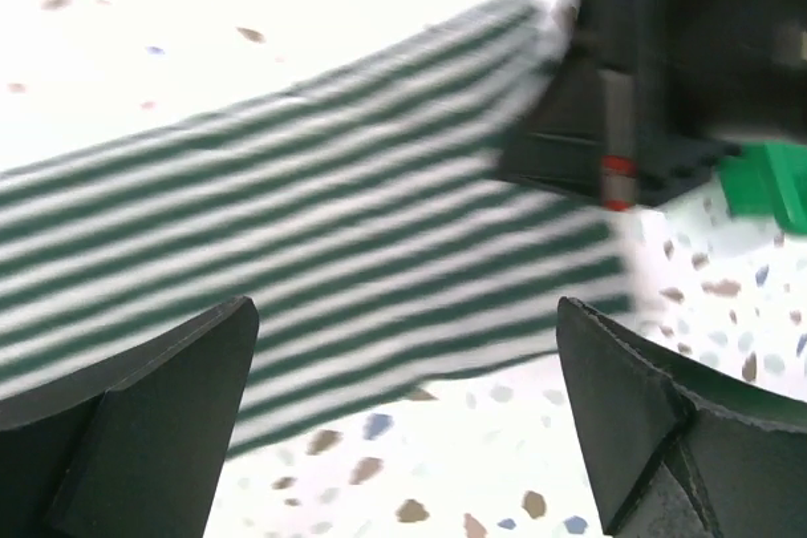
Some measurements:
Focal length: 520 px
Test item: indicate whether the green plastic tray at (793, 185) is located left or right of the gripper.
right
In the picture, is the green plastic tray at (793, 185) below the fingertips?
no
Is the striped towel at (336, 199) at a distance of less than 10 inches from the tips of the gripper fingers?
yes
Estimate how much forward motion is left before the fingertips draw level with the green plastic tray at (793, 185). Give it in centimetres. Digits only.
13.1
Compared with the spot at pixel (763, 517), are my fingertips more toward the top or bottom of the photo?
top
